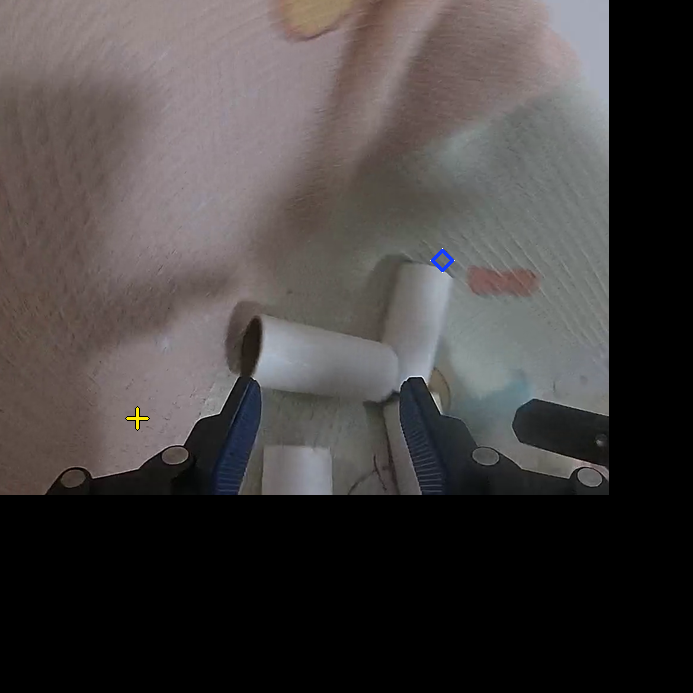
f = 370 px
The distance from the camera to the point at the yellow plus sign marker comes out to 5.6 inches.
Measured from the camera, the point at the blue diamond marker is 9.9 inches away.
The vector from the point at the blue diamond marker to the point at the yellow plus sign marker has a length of 8.7 inches.
